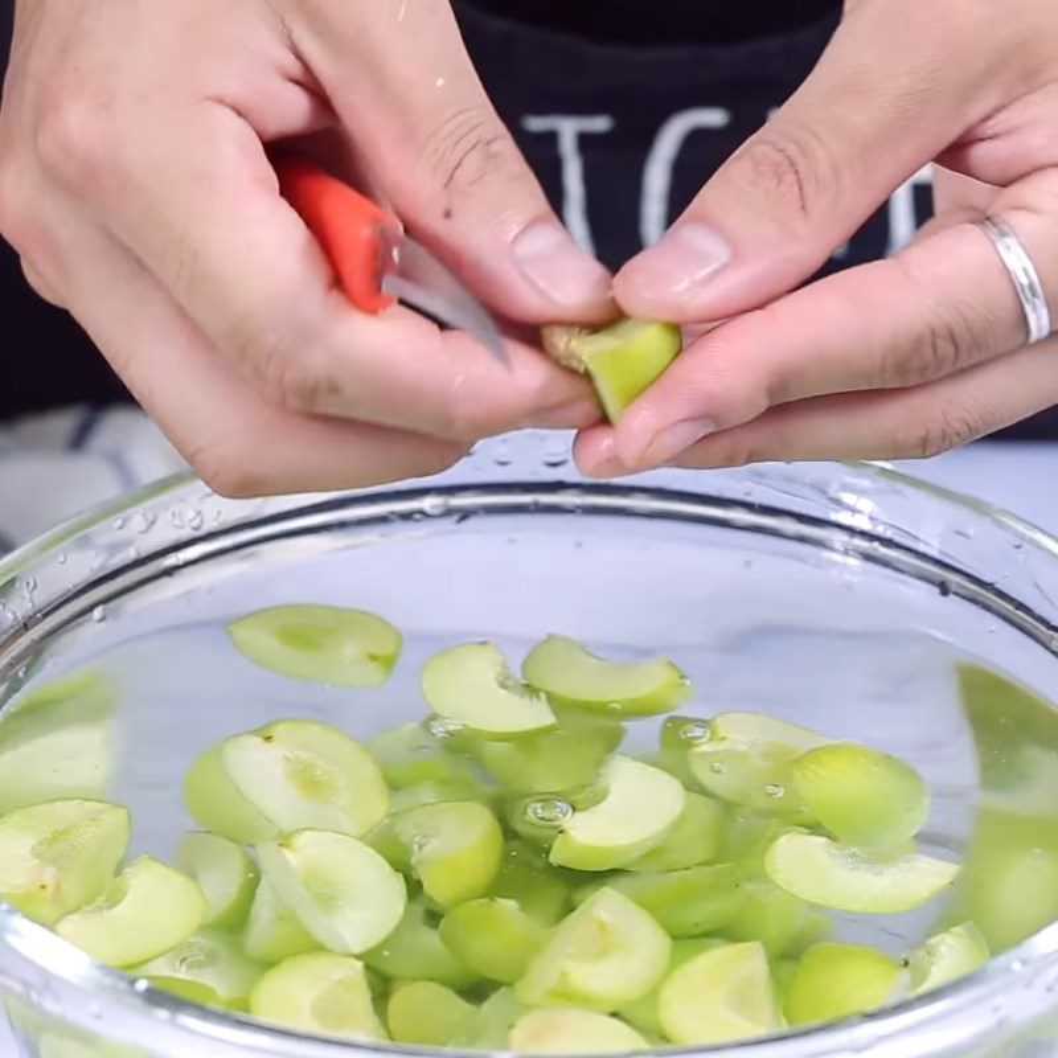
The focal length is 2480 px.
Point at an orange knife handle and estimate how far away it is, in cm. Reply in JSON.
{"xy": [340, 229], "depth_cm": 40.8}
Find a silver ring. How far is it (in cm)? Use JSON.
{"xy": [1021, 277], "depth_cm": 43.6}
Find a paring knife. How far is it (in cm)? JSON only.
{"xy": [380, 254], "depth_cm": 40.2}
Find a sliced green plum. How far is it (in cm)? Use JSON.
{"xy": [854, 876], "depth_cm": 41.8}
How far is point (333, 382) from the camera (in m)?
0.418
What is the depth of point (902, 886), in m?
0.415
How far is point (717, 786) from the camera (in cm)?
44.2
